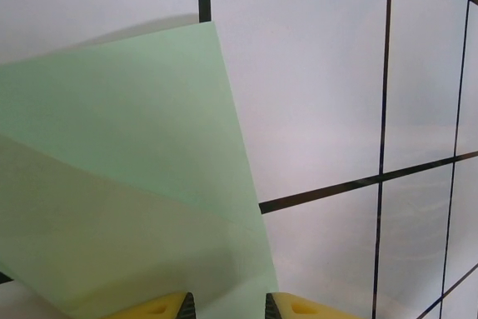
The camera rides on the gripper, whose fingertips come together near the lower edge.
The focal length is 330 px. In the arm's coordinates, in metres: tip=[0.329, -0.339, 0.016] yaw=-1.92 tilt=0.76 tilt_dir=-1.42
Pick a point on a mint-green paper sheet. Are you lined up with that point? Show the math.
Mint-green paper sheet: at (109, 168)
Where the gripper would land if lowered vertically: (210, 296)
Offset right in the image ≈ -0.029 m
Offset up in the image ≈ 0.039 m
Image right, in the arm's axes = (cos(yaw), sin(yaw)) = (cos(-1.92), sin(-1.92)) = (-0.342, -0.940)
Image up, in the arm's axes = (-sin(yaw), cos(yaw)) = (0.940, -0.342)
Move = offset right × image right + offset up × image up = -0.029 × (-0.342, -0.940) + 0.039 × (0.940, -0.342) = (0.047, 0.014) m
Target = tip + move = (0.329, -0.339) + (0.047, 0.014) = (0.376, -0.325) m
Distance to move = √(0.047² + 0.014²) = 0.049 m
Lined up (within 0.02 m)? 0.049 ≥ 0.02, so no
